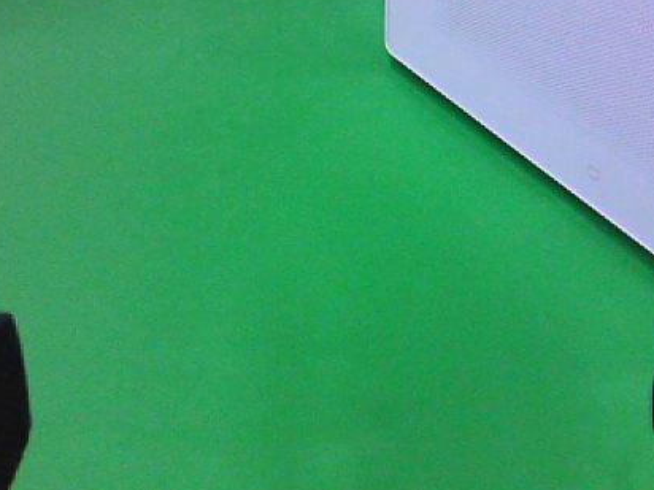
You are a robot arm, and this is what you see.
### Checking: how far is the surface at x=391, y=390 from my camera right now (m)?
Its depth is about 0.399 m.

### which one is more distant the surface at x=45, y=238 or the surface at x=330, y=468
The surface at x=45, y=238.

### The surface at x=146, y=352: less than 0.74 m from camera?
yes

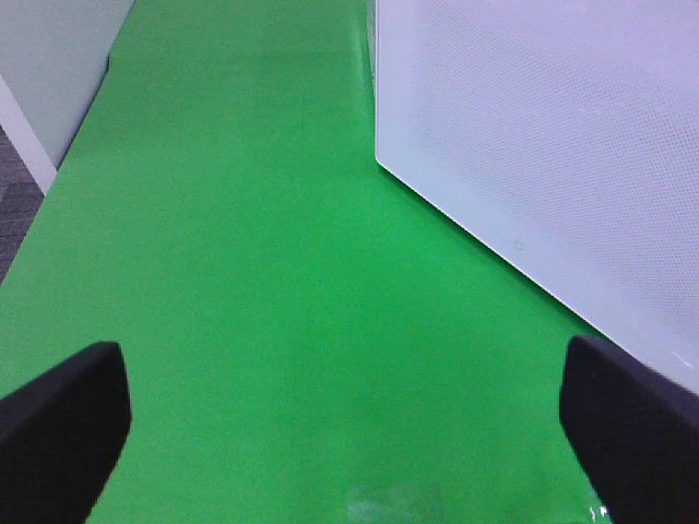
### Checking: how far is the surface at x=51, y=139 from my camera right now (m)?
Its depth is about 0.579 m.

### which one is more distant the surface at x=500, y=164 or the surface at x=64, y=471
The surface at x=500, y=164.

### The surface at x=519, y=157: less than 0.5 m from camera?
yes

